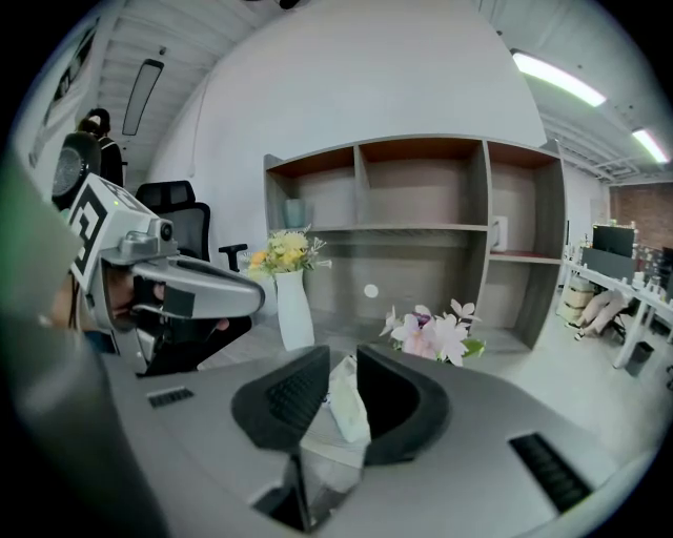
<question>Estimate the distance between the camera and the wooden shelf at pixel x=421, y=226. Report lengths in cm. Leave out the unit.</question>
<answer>32.7</answer>
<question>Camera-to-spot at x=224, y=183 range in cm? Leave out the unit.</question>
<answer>70.3</answer>
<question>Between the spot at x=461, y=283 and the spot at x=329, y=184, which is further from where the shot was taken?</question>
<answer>spot at x=329, y=184</answer>
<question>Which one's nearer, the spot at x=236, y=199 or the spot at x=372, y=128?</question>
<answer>spot at x=372, y=128</answer>
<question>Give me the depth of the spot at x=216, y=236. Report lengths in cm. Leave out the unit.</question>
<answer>82.8</answer>
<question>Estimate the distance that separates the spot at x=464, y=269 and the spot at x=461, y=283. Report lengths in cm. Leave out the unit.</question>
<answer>4.3</answer>
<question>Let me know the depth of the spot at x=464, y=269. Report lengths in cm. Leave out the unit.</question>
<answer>40.4</answer>
